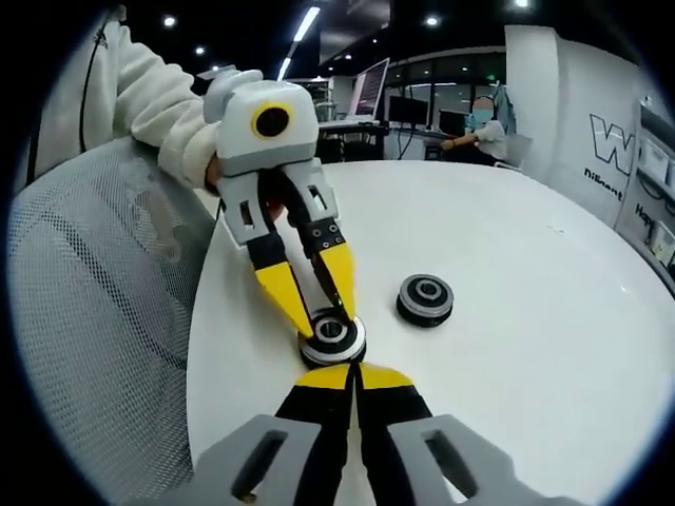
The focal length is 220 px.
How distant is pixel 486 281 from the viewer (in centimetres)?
18.9

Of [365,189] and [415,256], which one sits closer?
[415,256]

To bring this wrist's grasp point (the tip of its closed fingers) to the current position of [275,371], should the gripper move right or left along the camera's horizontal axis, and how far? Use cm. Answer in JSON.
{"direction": "left", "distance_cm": 4.9}

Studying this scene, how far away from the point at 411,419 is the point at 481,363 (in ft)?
0.31

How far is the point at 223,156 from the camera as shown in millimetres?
112

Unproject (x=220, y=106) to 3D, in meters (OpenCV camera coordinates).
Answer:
(-0.086, -0.104, 0.109)

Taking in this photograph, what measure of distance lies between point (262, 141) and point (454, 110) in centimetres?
405.5

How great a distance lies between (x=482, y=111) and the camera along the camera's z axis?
1472mm

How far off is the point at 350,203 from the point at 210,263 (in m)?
0.21

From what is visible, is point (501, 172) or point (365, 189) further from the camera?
point (501, 172)

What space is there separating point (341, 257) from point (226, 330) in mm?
105

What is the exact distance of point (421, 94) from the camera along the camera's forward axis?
318.2cm

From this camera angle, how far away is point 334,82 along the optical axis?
12.140 ft

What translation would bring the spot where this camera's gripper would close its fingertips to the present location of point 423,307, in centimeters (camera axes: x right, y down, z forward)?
(4.8, -2.8, 1.9)

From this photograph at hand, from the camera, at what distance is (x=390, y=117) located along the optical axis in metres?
2.19

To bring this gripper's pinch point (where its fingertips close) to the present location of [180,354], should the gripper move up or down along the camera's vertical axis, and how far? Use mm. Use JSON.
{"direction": "down", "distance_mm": 19}

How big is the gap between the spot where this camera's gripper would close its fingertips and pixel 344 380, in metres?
0.04

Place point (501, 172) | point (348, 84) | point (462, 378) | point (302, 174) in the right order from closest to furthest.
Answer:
point (462, 378) → point (302, 174) → point (501, 172) → point (348, 84)

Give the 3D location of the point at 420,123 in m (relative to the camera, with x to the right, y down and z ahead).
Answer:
(0.910, -1.674, 2.304)

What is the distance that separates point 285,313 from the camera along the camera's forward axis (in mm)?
122

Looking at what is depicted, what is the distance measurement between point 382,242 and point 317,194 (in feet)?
0.37

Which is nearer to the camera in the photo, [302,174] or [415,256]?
[302,174]

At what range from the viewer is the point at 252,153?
0.390 ft

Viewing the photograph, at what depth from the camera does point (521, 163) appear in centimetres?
141.8

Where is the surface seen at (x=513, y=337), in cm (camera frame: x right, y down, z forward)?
(13.3, 6.3, 13.4)

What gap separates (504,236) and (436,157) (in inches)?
77.45

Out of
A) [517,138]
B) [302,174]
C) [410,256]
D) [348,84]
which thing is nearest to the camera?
[302,174]
